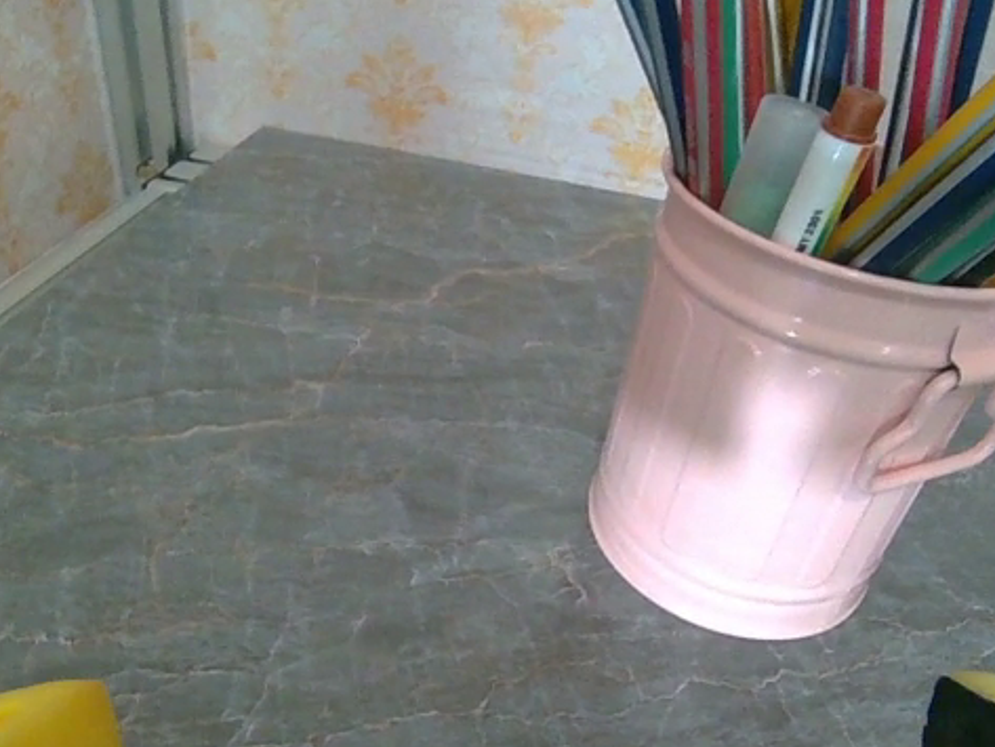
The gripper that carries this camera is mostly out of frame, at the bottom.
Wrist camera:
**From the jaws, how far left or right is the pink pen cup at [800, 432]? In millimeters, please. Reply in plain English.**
Taken left-right from the claw, the pink pen cup at [800, 432] is located 67 millimeters right.

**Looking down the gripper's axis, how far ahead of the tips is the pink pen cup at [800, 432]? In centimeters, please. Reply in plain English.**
In the gripper's forward direction, the gap from the tips to the pink pen cup at [800, 432] measures 10.4 centimeters.

